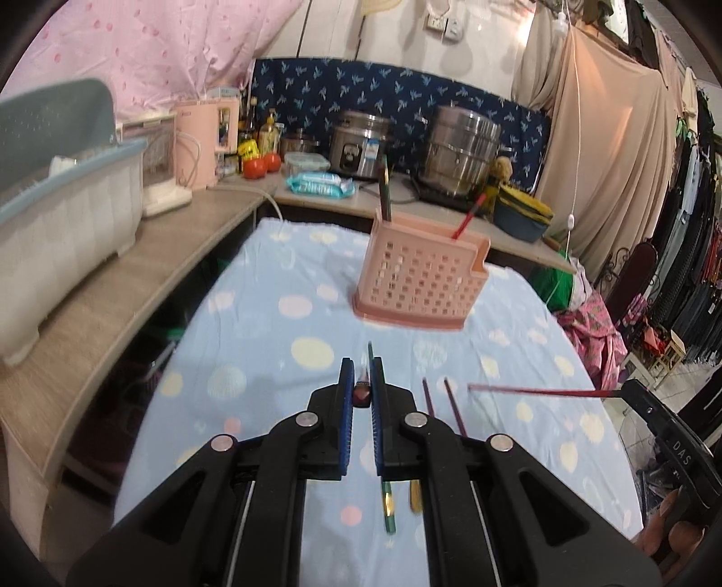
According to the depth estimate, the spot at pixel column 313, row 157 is 0.93 meters from the camera.
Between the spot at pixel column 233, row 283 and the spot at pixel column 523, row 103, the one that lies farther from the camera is the spot at pixel column 523, row 103.
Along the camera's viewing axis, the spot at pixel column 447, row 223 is 0.81 meters out.
